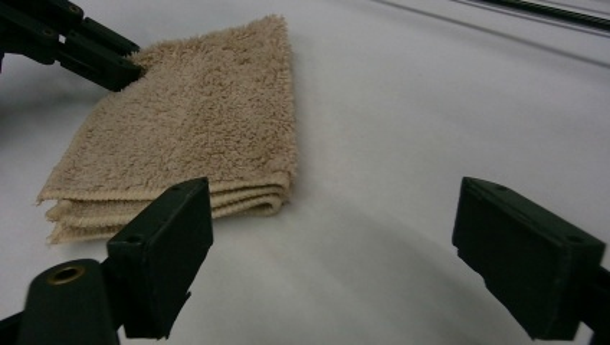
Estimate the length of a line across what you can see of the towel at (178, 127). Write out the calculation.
Physical span ≈ 12.6 cm
Edges: (70, 143), (292, 112)
Apparent span = √((292 - 70)² + (143 - 112)²) = 224 px
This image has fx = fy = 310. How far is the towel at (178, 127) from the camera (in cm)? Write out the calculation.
Depth = focal length × physical span / apparent span = 310 × 12.6 / 224 = 17.4 cm
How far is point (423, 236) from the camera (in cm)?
13.0
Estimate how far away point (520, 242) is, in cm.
7.0
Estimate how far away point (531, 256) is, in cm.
6.8
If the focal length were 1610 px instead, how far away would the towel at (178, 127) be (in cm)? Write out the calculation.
Depth = focal length × physical span / apparent span = 1610 × 12.6 / 224 = 90.6 cm
